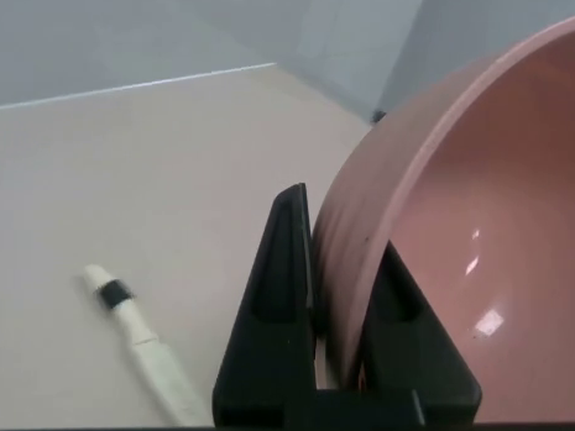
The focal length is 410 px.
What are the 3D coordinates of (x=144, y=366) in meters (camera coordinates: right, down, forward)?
(-0.106, 0.111, 0.296)

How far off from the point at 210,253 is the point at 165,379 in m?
0.146

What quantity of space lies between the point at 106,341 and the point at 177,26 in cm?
52.6

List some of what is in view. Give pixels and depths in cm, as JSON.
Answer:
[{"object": "white-handled utensil", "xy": [142, 351], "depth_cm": 30.1}]

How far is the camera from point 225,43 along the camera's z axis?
0.748 m

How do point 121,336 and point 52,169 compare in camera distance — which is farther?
point 52,169

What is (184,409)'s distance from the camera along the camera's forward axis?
0.278 m

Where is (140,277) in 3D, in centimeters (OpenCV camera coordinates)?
(-13.2, 5.5, 36.2)

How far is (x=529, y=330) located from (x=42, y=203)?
42.5 cm

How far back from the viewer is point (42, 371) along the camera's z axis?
0.898ft

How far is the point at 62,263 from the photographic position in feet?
1.149

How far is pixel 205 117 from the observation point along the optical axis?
0.646 m

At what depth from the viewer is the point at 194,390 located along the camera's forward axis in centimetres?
28.6

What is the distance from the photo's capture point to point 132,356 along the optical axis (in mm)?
300

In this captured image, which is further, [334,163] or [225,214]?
[334,163]

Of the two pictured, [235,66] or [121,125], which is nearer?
[121,125]

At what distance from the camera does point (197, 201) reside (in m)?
0.475

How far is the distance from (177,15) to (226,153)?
0.244 metres
